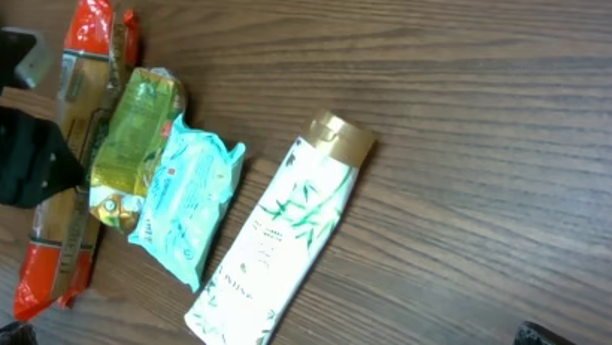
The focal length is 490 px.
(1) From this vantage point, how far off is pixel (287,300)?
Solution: 0.357 meters.
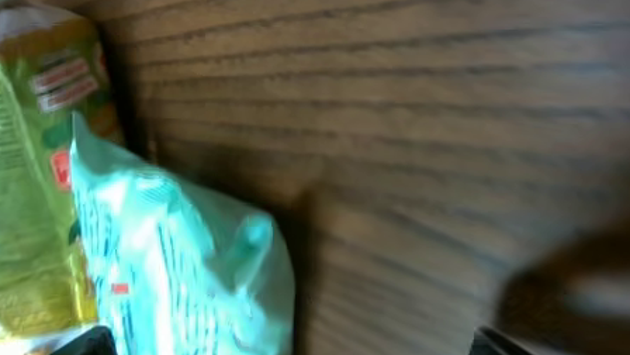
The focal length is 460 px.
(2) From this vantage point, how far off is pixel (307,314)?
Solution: 0.140 meters.
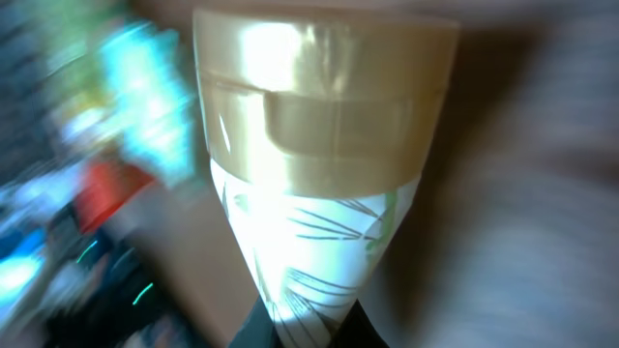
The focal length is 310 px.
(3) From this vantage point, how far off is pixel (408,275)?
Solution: 0.145 meters.
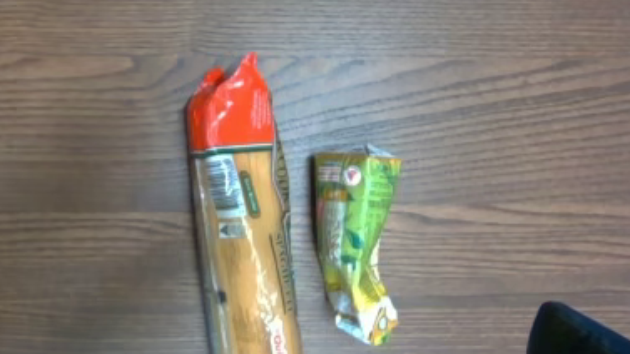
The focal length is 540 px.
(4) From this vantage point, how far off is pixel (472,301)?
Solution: 0.468 meters.
